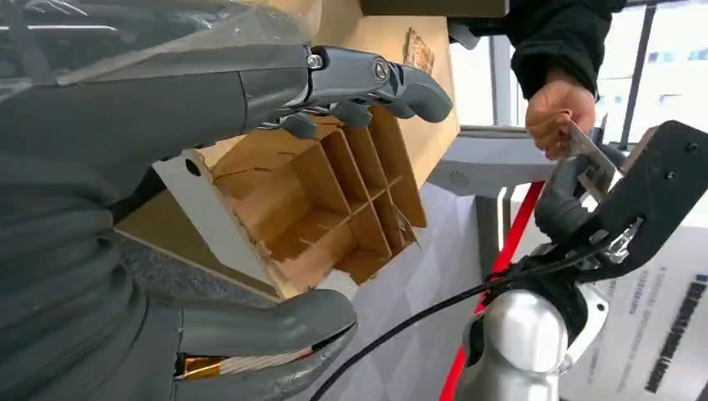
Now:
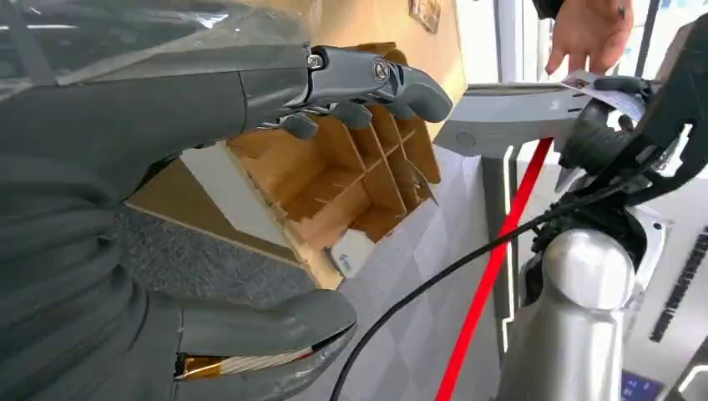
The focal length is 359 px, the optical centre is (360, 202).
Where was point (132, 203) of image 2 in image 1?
[121, 229]
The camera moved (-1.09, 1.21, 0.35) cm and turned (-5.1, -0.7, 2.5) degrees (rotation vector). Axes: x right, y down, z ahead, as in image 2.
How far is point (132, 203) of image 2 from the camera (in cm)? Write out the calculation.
Same point in image 1: (121, 229)
Lens distortion: small
With the camera's turn undone = (121, 229) rotated by (5.1, 0.7, -2.5) degrees = (129, 207)
Shift in y = 207 - 203 = 4 px, too small to triangulate
Estimated depth ~ 89.0 cm
